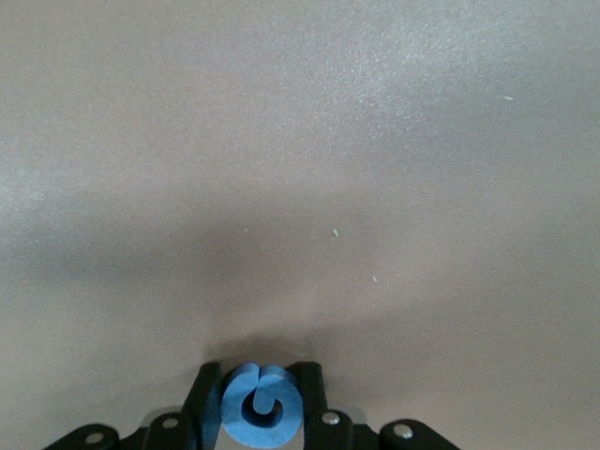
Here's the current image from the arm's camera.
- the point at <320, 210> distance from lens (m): 0.146
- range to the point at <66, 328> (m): 0.147
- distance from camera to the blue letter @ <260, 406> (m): 0.148
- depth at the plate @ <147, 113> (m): not found
